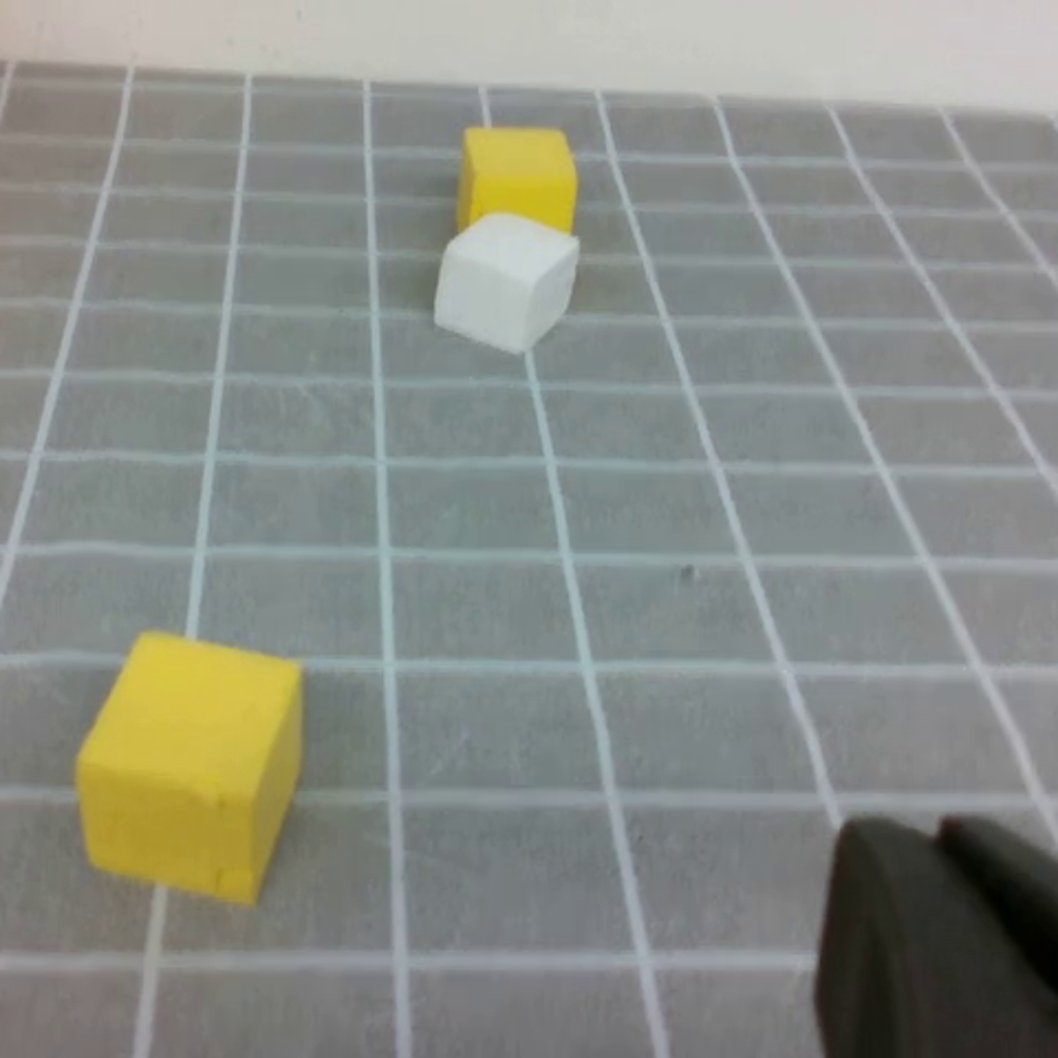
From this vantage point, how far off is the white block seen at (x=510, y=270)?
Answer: 416 millimeters.
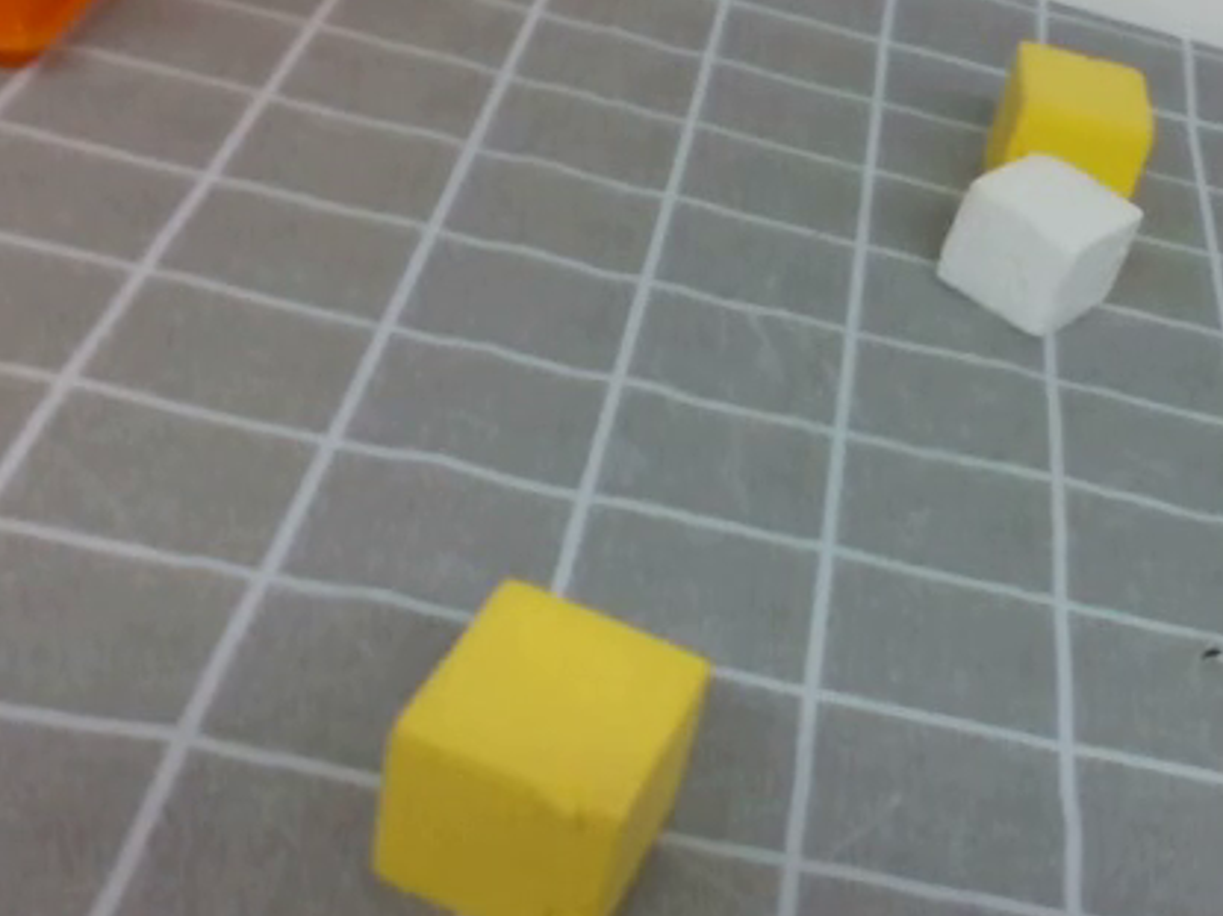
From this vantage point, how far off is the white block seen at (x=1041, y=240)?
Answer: 423 millimeters.
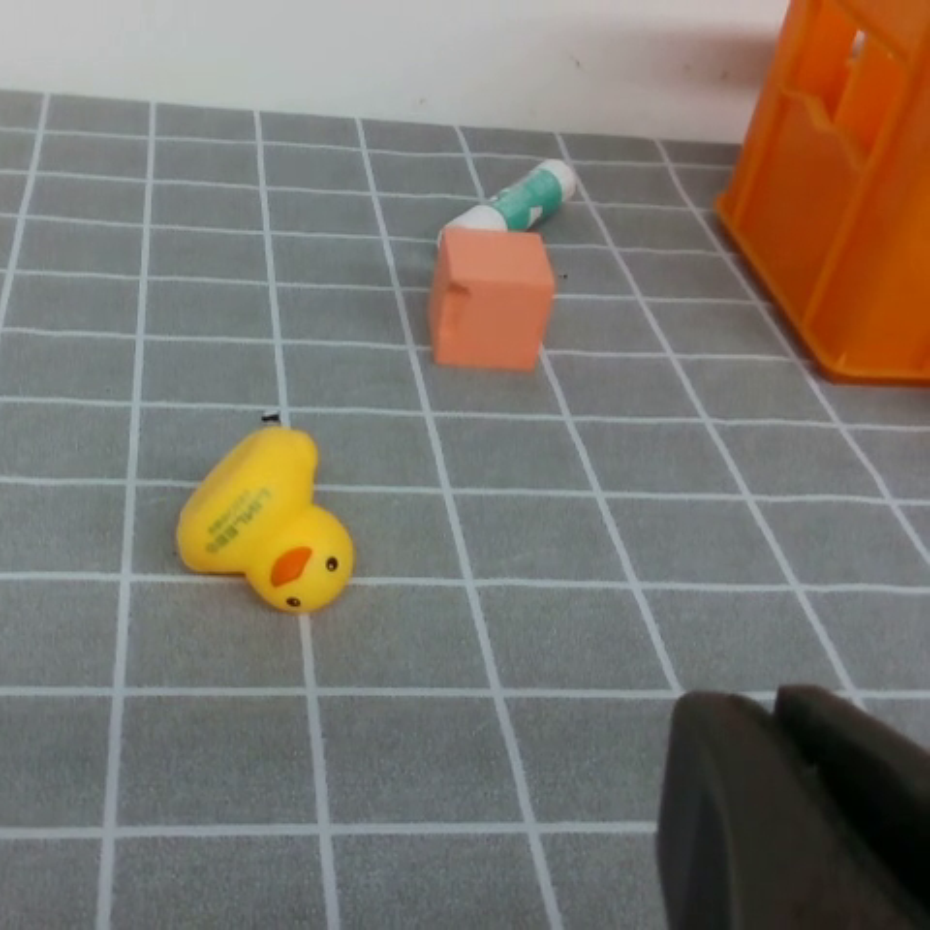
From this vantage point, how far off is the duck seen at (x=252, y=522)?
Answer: 303 millimeters.
